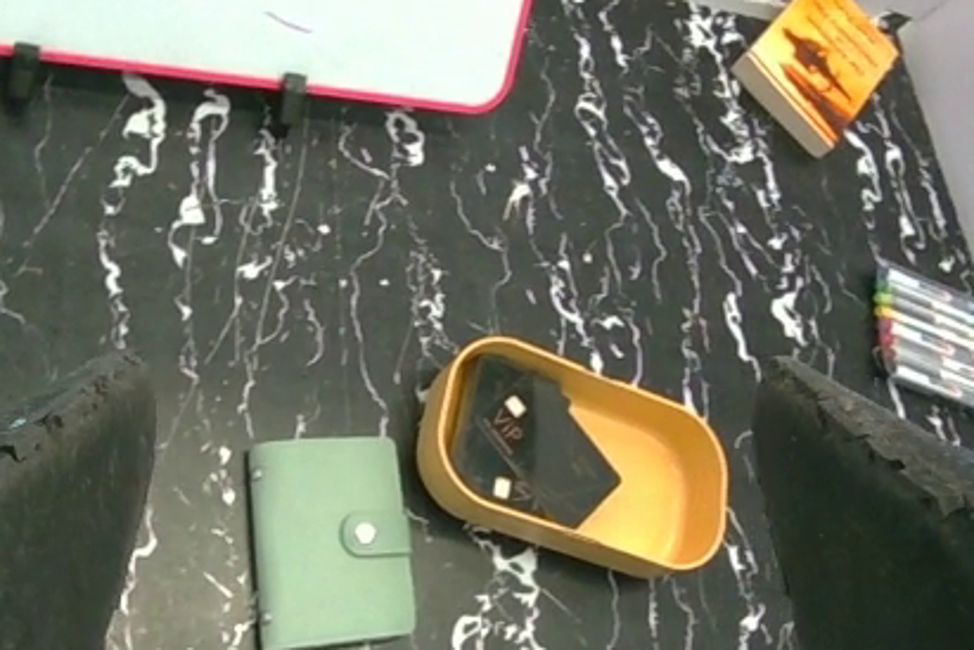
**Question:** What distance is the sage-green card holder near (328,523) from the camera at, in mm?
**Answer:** That's 534 mm.

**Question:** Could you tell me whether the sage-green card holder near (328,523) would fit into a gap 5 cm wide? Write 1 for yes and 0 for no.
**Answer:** 0

